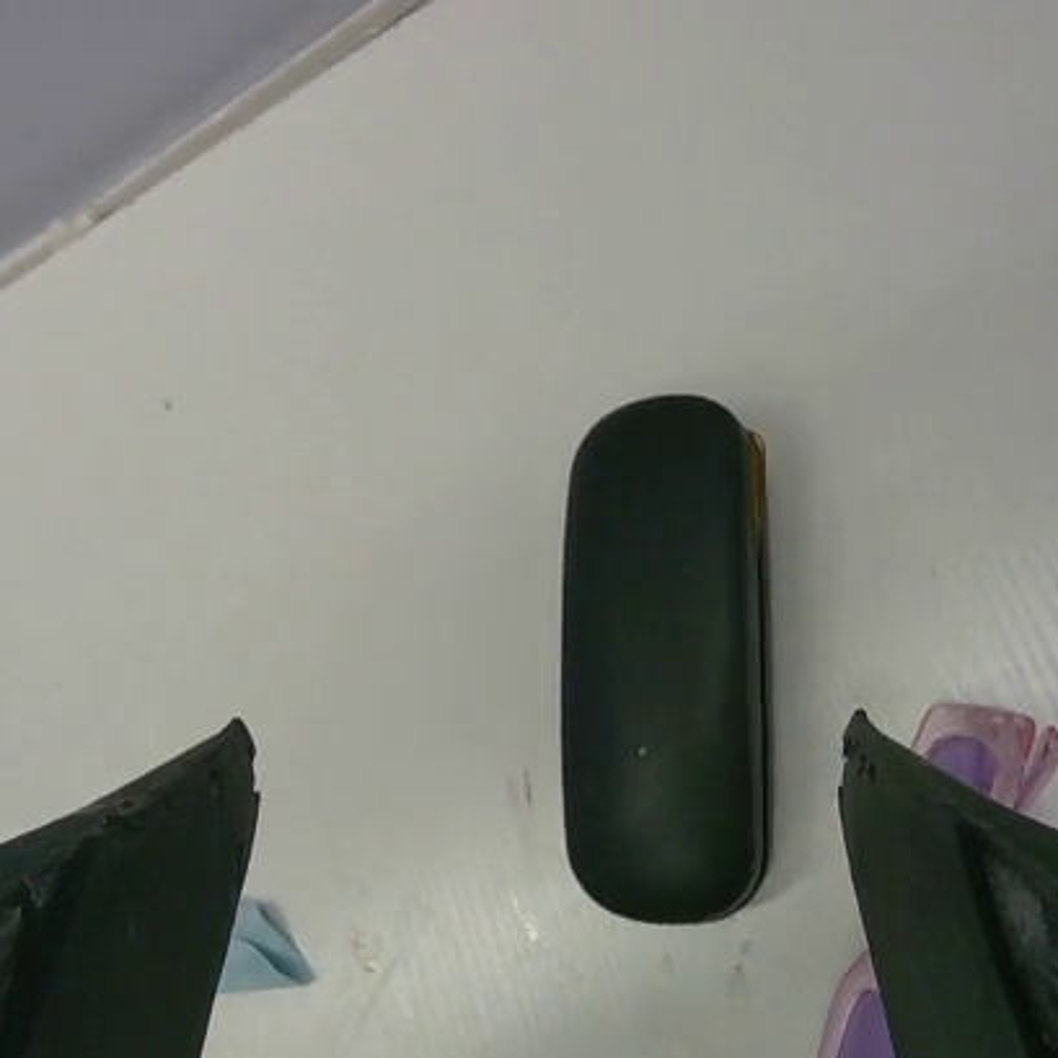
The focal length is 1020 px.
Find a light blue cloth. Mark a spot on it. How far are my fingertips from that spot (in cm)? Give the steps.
Where the fingertips would meet: pixel (544, 760), depth ≈ 14.9 cm
Light blue cloth: pixel (259, 963), depth ≈ 36.4 cm
Forward = object depth - fingertip depth = 36.4 - 14.9 = 21.5 cm
Right of the fingertips ≈ -11.2 cm
Down from the fingertips ≈ 10.2 cm
Distance = √(forward² + right² + down²) = √(21.5² + (-11.2)² + 10.2²) = 26.3 cm
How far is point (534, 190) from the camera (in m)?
0.381
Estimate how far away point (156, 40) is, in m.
0.411
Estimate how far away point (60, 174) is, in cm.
45.4
